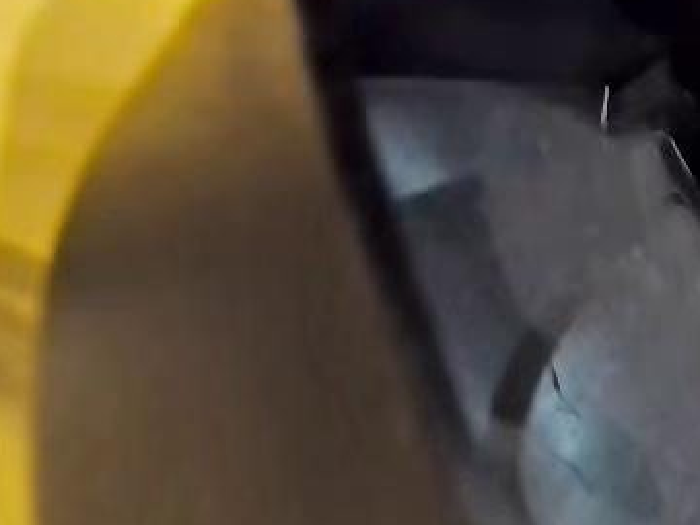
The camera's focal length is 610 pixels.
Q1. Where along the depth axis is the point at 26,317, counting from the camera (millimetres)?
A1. 107 mm

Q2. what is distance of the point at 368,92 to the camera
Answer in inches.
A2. 3.6 in

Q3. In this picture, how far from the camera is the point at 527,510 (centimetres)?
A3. 9.8 cm

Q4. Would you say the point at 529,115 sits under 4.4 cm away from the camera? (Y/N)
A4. N

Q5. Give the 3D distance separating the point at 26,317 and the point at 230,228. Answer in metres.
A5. 0.059 m

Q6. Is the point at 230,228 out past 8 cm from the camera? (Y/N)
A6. N

